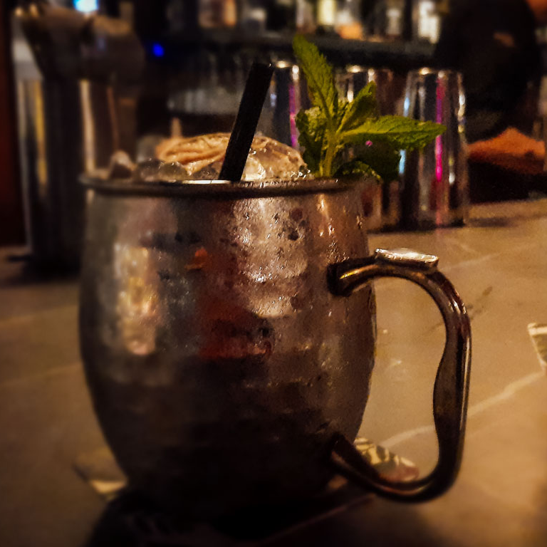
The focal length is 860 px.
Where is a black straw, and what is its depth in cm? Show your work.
Position in the image: (246, 122)
Endpoints: (228, 179), (264, 63)
Size in the image = √((264 − 228)² + (179 − 63)²) = 121 px
True size ≈ 4.4 cm
Distance from the camera = focal length × true size ÷ size in the image = 860 × 4.4 ÷ 121 = 31.3 cm
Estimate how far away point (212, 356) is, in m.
0.309
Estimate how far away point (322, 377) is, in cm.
32.3
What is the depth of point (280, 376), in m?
0.316
